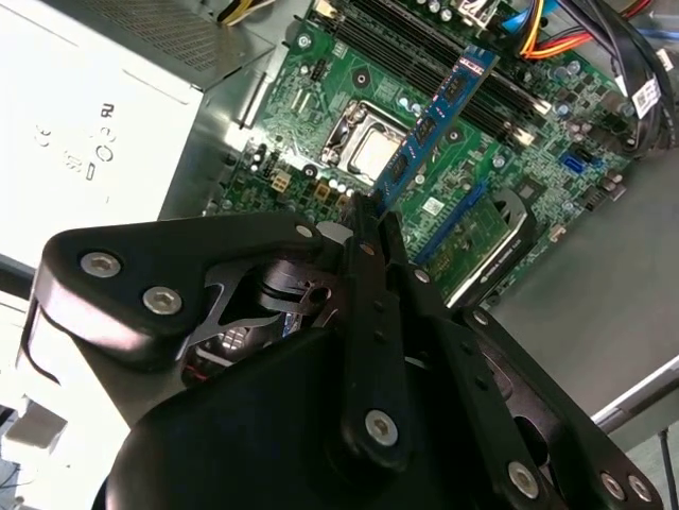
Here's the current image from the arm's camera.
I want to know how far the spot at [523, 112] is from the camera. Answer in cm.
27.0 centimeters
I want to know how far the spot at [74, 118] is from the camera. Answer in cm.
15.5 centimeters
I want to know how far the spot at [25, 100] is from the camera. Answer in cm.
15.2 centimeters
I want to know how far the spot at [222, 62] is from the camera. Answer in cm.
18.9 centimeters
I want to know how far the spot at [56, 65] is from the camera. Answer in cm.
14.5 centimeters
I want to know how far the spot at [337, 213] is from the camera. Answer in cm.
32.9 centimeters
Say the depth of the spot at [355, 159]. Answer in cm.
30.0 centimeters
